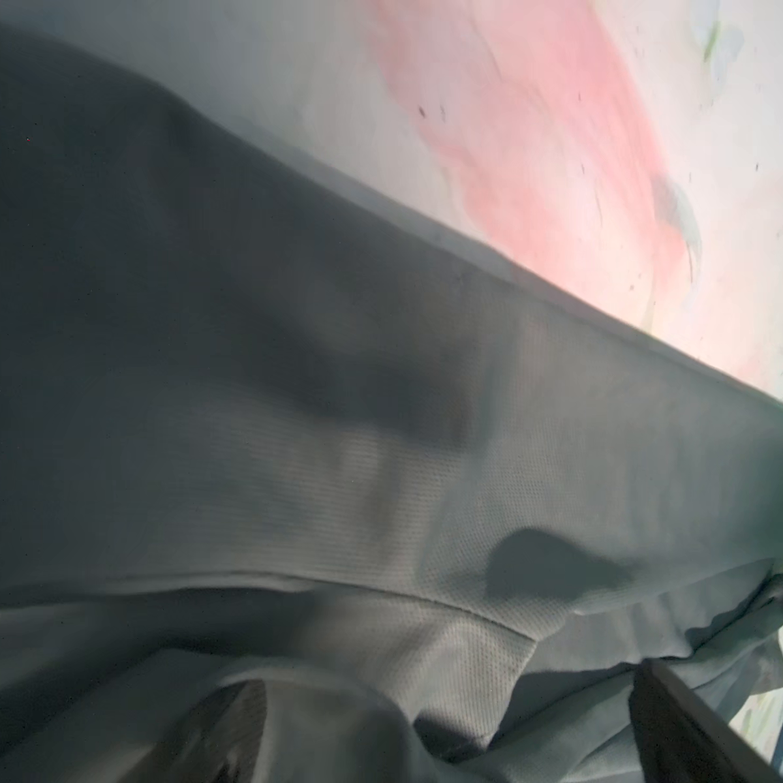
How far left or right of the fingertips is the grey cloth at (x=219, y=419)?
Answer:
It comes to 4 centimetres to the left.
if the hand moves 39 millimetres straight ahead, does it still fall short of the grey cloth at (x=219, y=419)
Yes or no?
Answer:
No
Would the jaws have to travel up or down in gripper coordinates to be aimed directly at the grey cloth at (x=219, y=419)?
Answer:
It's up in the gripper's frame.
